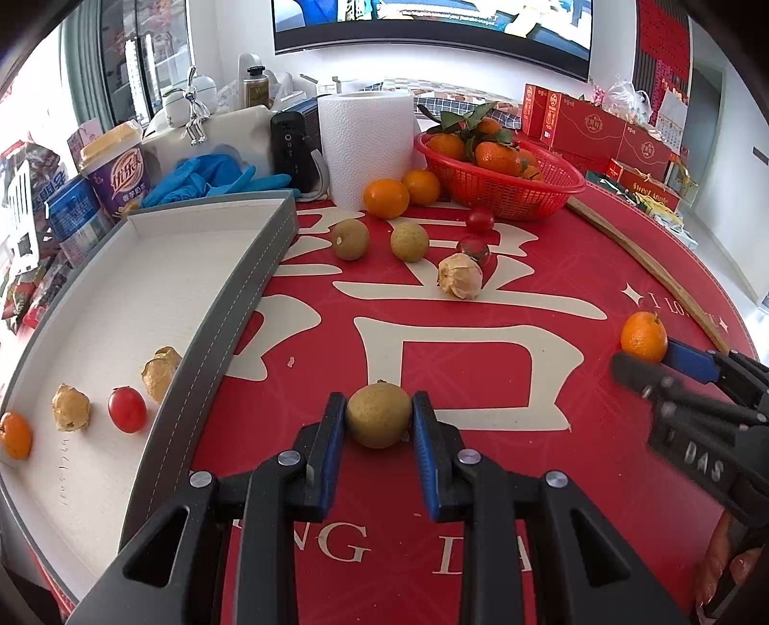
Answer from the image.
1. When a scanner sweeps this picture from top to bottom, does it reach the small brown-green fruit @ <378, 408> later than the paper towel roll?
yes
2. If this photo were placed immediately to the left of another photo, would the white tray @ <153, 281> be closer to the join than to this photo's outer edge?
no
